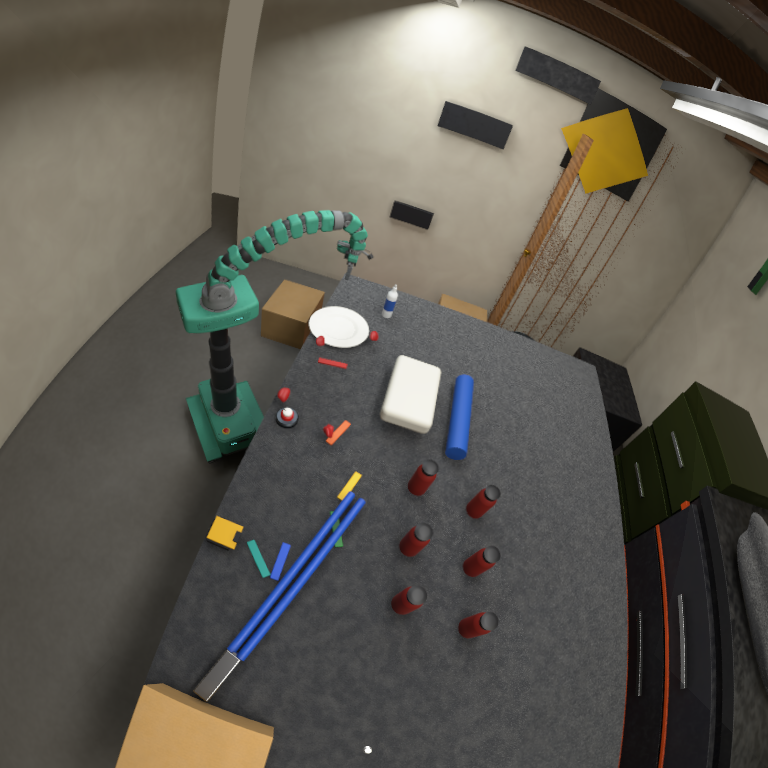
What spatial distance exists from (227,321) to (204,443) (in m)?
0.96

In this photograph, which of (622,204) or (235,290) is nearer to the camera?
(235,290)

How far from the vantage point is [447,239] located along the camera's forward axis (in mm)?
3406

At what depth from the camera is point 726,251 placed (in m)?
2.45

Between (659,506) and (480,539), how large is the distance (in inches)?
43.98

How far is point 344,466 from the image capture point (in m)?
1.68

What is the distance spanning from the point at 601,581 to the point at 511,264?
2771mm

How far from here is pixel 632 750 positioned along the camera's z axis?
1.00m

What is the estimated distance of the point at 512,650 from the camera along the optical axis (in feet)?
4.21

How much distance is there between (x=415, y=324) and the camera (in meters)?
2.42

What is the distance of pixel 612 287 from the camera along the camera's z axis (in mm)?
3292

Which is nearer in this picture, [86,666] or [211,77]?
[86,666]

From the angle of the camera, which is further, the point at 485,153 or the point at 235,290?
the point at 485,153

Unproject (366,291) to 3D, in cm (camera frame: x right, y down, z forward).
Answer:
(-11.3, -59.5, 252.5)

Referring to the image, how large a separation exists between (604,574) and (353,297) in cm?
211.6

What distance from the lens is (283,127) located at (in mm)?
2911

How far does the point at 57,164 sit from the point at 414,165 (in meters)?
2.72

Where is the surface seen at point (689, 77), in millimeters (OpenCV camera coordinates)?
(2191, -2199, 1650)

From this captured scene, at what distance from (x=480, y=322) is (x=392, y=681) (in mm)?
2167

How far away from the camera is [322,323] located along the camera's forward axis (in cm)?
221.5

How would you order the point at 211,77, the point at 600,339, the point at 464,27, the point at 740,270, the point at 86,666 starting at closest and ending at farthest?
the point at 86,666 < the point at 464,27 < the point at 740,270 < the point at 211,77 < the point at 600,339

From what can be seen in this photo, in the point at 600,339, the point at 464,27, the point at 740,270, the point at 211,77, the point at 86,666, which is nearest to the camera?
the point at 86,666

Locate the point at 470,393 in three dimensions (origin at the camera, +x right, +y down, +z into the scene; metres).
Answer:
(0.443, 0.049, 2.014)
